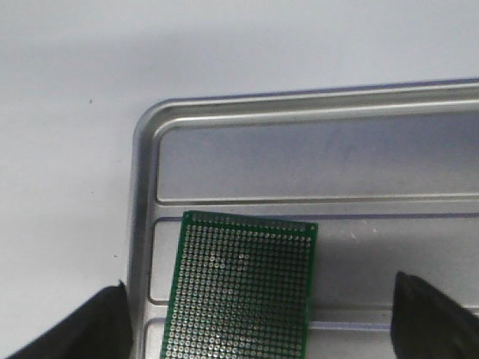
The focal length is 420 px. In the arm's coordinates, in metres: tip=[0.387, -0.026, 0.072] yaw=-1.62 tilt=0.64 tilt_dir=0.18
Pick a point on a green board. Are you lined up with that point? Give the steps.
Green board: at (236, 320)
Spot straight below the gripper: (287, 311)
Error right in the image ~ -0.022 m
Error up in the image ~ -0.003 m
Image right, in the arm's axes = (cos(yaw), sin(yaw)) = (cos(-1.62), sin(-1.62)) = (-0.049, -0.999)
Image up, in the arm's axes = (-sin(yaw), cos(yaw)) = (0.999, -0.049)
Move = error right * image right + error up * image up = -0.022 * (-0.049, -0.999) + (-0.003) * (0.999, -0.049) = (-0.002, 0.022) m
New position = tip + move = (0.387, -0.026) + (-0.002, 0.022) = (0.385, -0.004) m
Length of the move = sqrt((-0.002)**2 + 0.022**2) = 0.022 m
Lined up (within 0.02 m)? 0.022 >= 0.02, so no
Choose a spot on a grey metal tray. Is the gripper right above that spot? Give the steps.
Grey metal tray: at (411, 176)
Spot straight below the gripper: (287, 311)
Error right in the image ~ 0.054 m
Error up in the image ~ 0.055 m
Image right, in the arm's axes = (cos(yaw), sin(yaw)) = (cos(-1.62), sin(-1.62)) = (-0.049, -0.999)
Image up, in the arm's axes = (-sin(yaw), cos(yaw)) = (0.999, -0.049)
Move = error right * image right + error up * image up = 0.054 * (-0.049, -0.999) + 0.055 * (0.999, -0.049) = (0.052, -0.057) m
New position = tip + move = (0.387, -0.026) + (0.052, -0.057) = (0.439, -0.083) m
Length of the move = sqrt(0.052**2 + (-0.057)**2) = 0.077 m
Lined up (within 0.02 m)? 0.077 >= 0.02, so no
